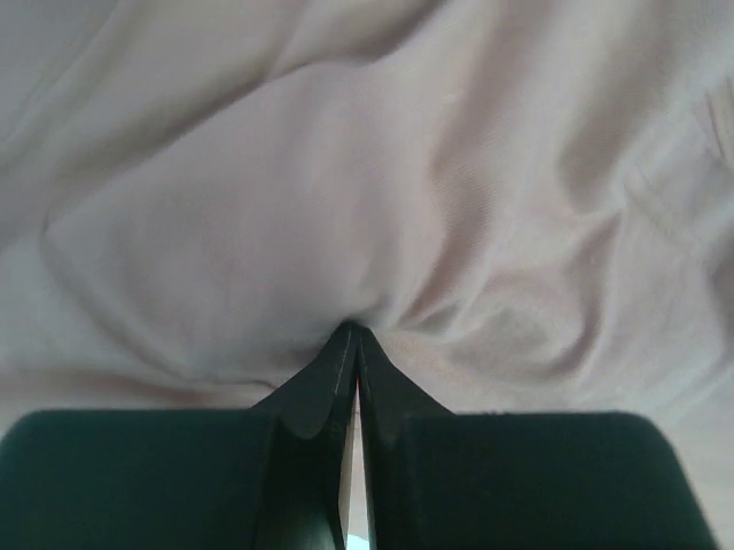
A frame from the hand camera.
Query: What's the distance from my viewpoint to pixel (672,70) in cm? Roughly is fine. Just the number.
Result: 13
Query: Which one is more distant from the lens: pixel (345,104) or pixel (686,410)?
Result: pixel (686,410)
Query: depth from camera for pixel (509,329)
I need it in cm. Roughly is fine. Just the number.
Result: 16
